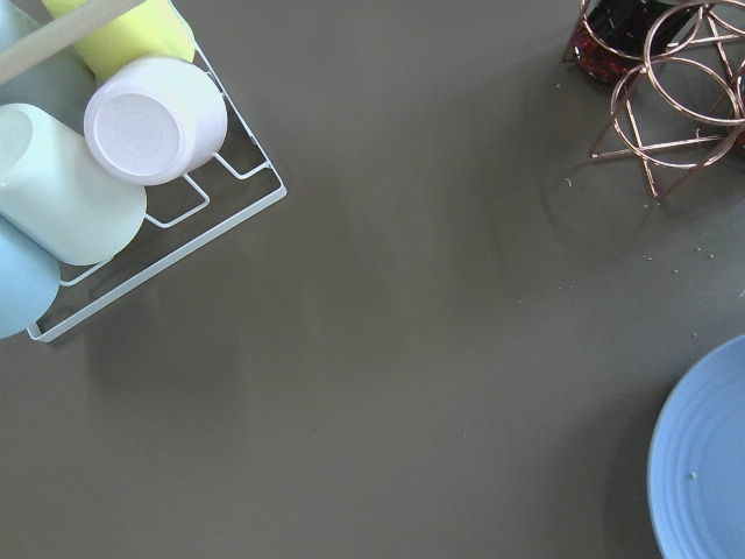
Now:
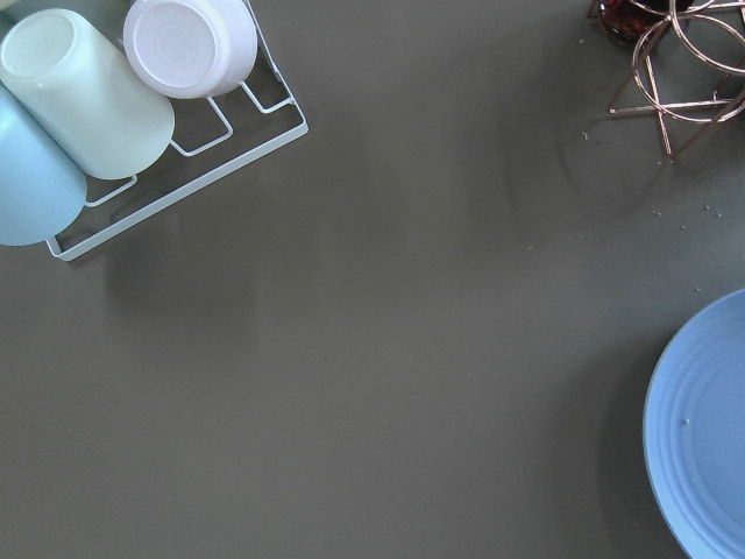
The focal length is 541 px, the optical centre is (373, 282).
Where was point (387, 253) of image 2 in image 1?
[373, 315]
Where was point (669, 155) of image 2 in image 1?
[656, 197]
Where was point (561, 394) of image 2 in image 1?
[562, 454]
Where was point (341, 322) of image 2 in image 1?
[330, 390]
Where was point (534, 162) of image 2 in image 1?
[518, 212]
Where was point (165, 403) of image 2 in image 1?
[154, 486]
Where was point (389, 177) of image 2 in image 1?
[371, 236]
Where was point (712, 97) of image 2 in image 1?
[695, 134]
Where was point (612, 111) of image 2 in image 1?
[595, 156]
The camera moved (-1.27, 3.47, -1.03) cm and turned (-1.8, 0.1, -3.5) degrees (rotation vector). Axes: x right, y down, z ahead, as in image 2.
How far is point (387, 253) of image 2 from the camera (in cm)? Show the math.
Same point in image 1: (373, 315)
Lens distortion: small
Without the rotation = (373, 315) rotated by (1.8, -0.1, 3.5) degrees = (371, 298)
Disparity in y = 298 − 253 = 45 px
Pixels from centre = 298 − 282 = 16 px
Depth = (focal length × move down − pixels from centre × move ahead) / disparity = (541 × 3.47 − 16 × (-1.03)) / 45 = (1877.27 − (-16.48)) / 45 = 1893.75 / 45 = 42.1 cm
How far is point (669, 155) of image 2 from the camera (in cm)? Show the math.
Same point in image 1: (656, 197)
Lens distortion: small
Without the rotation = (656, 197) rotated by (1.8, -0.1, 3.5) degrees = (661, 197)
Disparity in y = 197 − 155 = 42 px
Pixels from centre = 197 − 282 = -85 px
Depth = (focal length × move down − pixels from centre × move ahead) / disparity = (541 × 3.47 − (-85) × (-1.03)) / 42 = (1877.27 − 87.55) / 42 = 1789.72 / 42 = 42.6 cm
